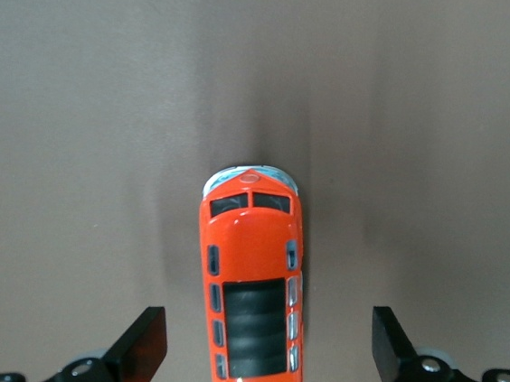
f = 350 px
Q: Fingertips to the bus at pixel (251, 273): how far (millimeters)? Number only.
A: 25
